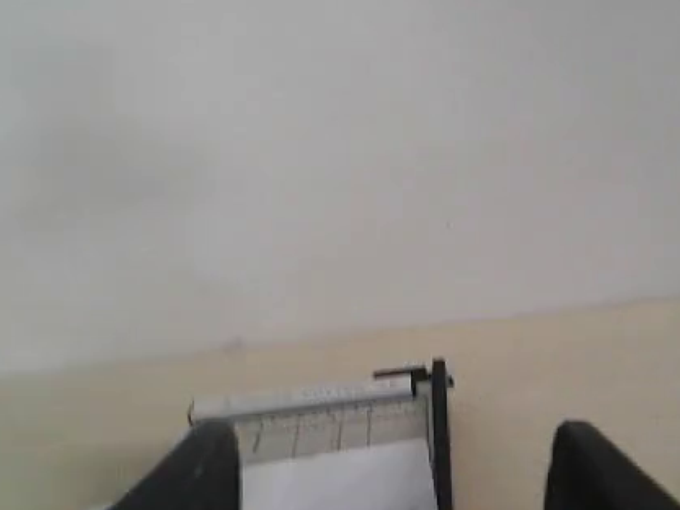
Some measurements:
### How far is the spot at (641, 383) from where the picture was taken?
Approximately 585 millimeters.

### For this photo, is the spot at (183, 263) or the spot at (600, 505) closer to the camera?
The spot at (600, 505).

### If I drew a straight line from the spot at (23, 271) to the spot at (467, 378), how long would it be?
Approximately 402 millimeters.

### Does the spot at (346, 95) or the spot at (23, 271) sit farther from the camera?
The spot at (23, 271).

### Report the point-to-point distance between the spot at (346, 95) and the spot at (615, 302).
Approximately 294 millimeters.

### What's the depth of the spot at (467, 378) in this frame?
Approximately 637 millimeters.

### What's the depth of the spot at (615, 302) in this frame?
Approximately 690 millimeters.

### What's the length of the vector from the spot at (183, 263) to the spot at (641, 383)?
Approximately 394 millimeters.

